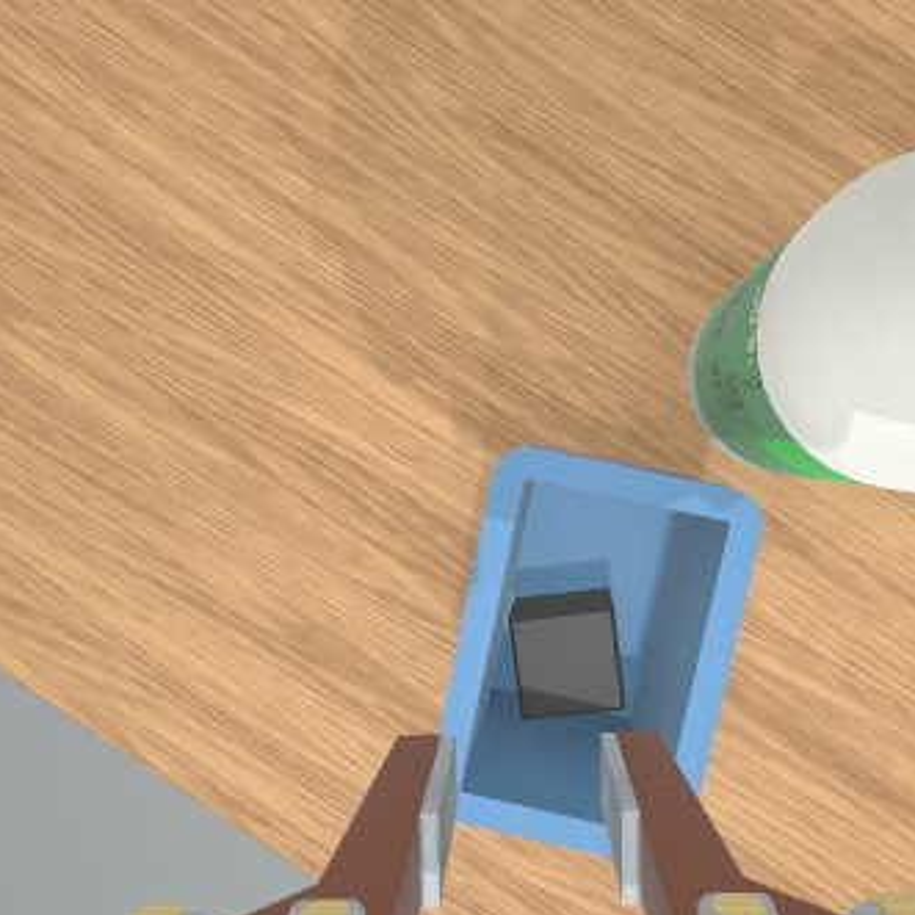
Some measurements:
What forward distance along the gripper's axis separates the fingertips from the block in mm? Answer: 111 mm
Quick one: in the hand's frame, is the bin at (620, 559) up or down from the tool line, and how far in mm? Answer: up: 11 mm
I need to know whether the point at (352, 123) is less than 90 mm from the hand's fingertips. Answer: nope
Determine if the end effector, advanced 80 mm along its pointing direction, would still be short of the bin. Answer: yep
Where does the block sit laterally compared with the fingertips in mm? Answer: right: 12 mm
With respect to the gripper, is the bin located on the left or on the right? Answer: right
